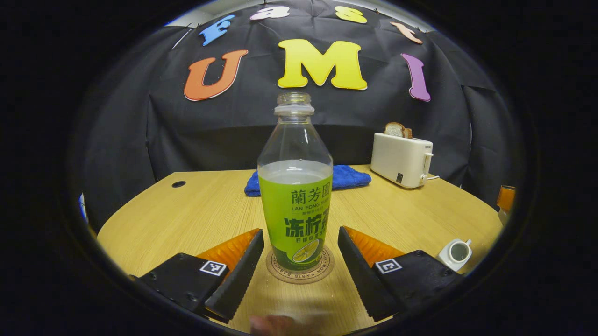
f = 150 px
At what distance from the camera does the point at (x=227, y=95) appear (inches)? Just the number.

16.9

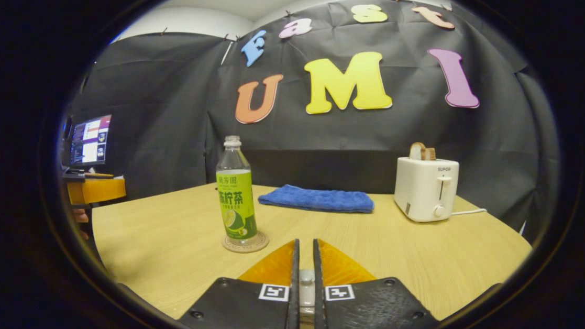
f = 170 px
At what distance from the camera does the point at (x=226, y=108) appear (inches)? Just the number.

37.0

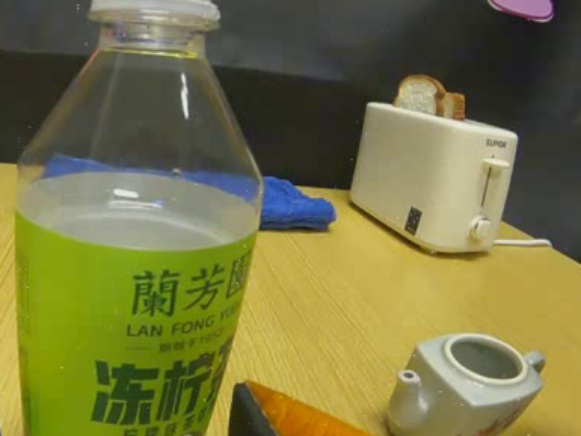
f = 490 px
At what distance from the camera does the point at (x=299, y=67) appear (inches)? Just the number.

24.3

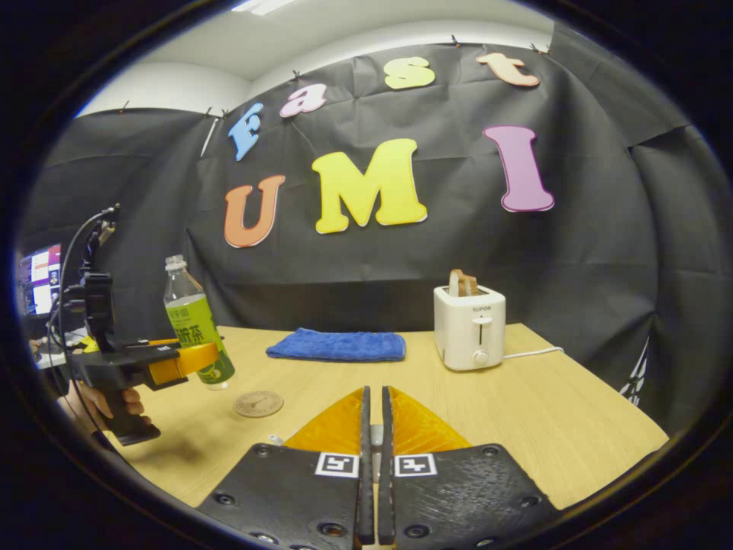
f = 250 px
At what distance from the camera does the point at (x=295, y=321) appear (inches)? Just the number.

31.7

